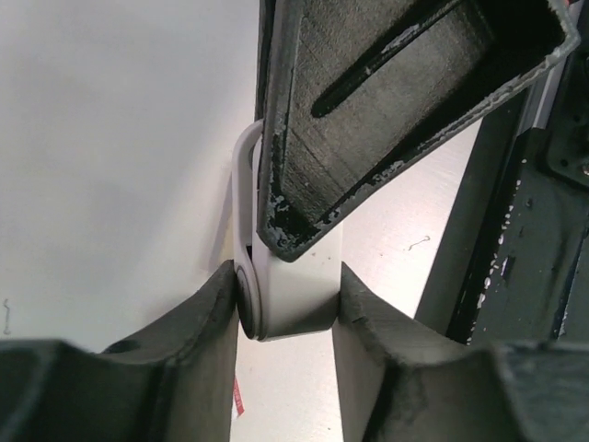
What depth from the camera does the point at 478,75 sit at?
9.3 centimetres

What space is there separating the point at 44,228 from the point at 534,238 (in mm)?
343

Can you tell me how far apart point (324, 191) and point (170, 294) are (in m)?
0.191

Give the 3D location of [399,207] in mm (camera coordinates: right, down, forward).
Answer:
(76, -10, 288)

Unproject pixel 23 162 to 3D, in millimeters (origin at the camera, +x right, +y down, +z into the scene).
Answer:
(-182, -39, 263)

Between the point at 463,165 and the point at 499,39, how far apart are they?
0.740 feet

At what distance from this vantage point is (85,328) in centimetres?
24.8

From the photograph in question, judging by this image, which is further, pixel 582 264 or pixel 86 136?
pixel 582 264

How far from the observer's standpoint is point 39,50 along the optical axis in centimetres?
27.9

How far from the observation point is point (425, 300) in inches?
10.98

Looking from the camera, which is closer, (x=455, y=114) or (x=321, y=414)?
(x=455, y=114)

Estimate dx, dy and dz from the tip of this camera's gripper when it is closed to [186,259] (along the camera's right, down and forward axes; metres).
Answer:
(-0.069, 0.007, 0.114)

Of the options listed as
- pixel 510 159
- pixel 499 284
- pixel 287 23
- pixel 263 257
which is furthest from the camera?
pixel 510 159

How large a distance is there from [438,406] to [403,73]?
0.238ft

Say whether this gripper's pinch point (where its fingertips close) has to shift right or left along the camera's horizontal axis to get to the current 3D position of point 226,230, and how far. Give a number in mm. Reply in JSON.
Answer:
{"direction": "left", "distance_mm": 43}

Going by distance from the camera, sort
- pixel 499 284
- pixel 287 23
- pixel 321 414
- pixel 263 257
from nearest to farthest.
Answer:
pixel 287 23, pixel 263 257, pixel 321 414, pixel 499 284

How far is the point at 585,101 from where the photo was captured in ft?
1.023

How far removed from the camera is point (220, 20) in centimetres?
30.0

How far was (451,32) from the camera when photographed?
91 millimetres

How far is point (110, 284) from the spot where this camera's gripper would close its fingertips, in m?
0.158

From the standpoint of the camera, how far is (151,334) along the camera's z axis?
81 millimetres

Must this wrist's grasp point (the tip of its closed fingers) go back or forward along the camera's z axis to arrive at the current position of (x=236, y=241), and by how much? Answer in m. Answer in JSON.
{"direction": "back", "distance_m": 0.030}

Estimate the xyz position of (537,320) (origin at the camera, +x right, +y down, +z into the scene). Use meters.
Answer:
(0.174, 0.071, 0.281)

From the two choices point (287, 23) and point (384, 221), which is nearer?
point (287, 23)

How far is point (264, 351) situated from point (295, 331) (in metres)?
0.158

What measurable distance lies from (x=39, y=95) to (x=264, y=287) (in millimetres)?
260

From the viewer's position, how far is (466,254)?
28.9 centimetres
